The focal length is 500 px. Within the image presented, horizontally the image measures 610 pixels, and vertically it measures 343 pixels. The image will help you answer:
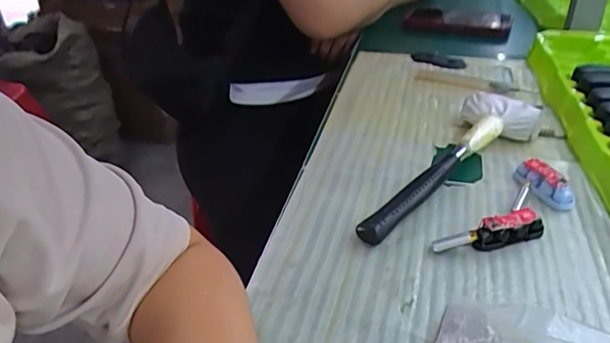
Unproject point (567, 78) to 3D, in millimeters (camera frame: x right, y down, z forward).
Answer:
(297, -105, 569)

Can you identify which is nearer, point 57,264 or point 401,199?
point 57,264

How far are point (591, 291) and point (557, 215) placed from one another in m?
0.084

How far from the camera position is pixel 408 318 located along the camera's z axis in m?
0.339

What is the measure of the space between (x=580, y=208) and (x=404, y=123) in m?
0.205

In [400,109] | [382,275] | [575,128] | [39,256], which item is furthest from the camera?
[400,109]

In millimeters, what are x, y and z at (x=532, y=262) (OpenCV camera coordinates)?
(171, 68, 379)

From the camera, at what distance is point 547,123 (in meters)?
0.519

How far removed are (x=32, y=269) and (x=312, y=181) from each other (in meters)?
0.290

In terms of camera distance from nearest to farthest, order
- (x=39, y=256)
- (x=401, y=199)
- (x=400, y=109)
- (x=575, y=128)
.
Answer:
(x=39, y=256)
(x=401, y=199)
(x=575, y=128)
(x=400, y=109)

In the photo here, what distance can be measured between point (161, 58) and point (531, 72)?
56.5 centimetres

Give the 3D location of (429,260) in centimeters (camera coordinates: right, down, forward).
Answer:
(9.4, 6.7, 38.2)

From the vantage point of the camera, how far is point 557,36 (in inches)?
25.69

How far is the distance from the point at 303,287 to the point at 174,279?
10.2 cm

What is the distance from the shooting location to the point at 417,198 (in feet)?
1.373

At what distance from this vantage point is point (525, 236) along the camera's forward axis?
1.297 ft

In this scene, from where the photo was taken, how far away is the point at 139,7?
5.321 feet

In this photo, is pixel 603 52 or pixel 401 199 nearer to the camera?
pixel 401 199

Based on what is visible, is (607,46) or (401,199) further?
(607,46)

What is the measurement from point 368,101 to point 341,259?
0.910ft

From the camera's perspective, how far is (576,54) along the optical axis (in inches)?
26.09

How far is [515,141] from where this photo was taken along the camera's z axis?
51.4cm

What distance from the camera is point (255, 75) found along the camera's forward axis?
81.7 cm
